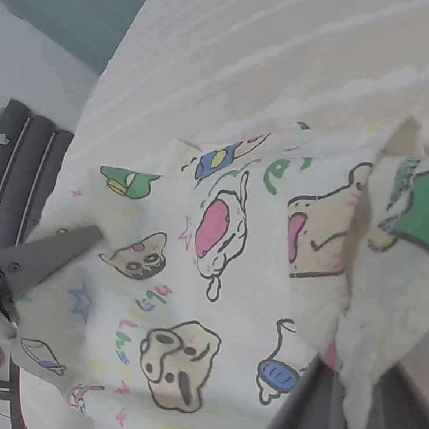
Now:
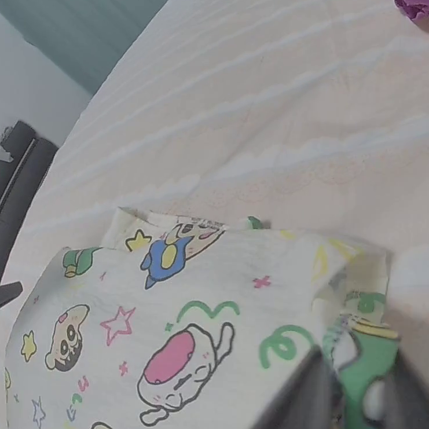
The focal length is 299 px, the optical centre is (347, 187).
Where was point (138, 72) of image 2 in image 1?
[200, 0]
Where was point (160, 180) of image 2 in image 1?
[376, 71]
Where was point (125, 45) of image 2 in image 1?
[124, 8]
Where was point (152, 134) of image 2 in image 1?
[305, 35]
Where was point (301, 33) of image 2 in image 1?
out of view
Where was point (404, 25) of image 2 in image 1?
out of view
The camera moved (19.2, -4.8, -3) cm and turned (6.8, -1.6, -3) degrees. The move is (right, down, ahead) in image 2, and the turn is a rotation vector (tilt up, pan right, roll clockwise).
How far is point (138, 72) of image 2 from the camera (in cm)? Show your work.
Match in image 1: (200, 0)
Lens distortion: too large to triangulate
Depth by eye: about 49.5 cm
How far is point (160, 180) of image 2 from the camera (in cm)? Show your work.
Match in image 1: (376, 71)
Lens distortion: too large to triangulate
Depth by eye: about 23.6 cm
